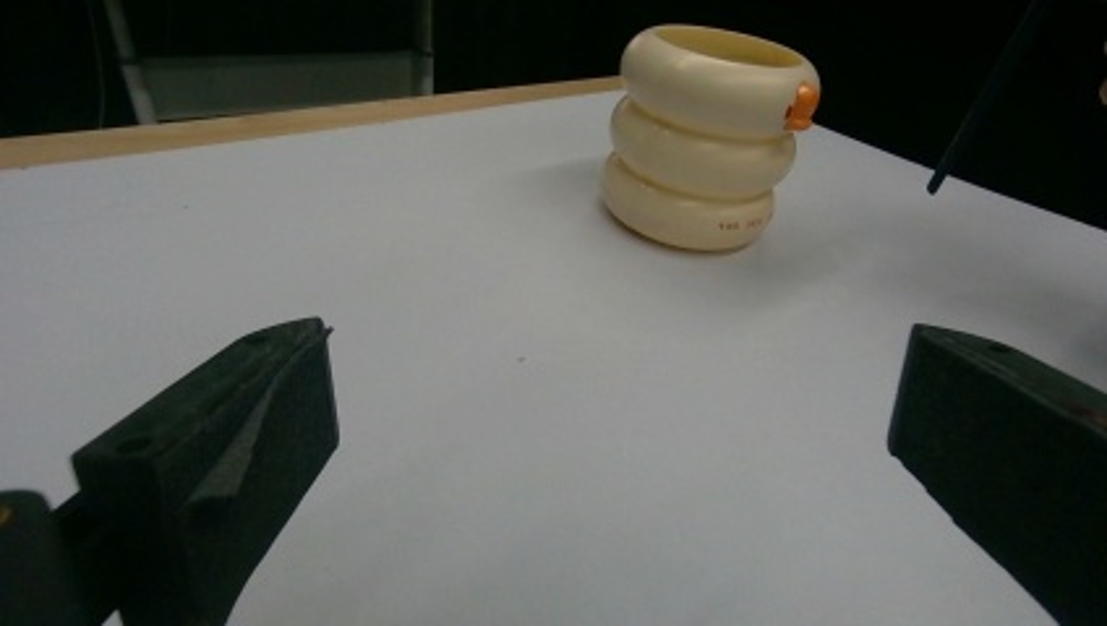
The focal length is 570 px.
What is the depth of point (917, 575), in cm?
17.7
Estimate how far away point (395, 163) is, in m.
0.36
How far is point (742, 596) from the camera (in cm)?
16.4
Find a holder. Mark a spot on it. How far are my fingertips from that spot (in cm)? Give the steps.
Where the fingertips would meet: pixel (602, 351), depth ≈ 11.4 cm
Holder: pixel (706, 139), depth ≈ 28.1 cm
Forward = object depth − fingertip depth = 28.1 − 11.4 = 16.7 cm
Right of the fingertips ≈ 6.6 cm
Down from the fingertips ≈ -9.4 cm
Straight-line distance = √(forward² + right² + down²) = √(16.7² + 6.6² + (-9.4)²) = 20.3 cm
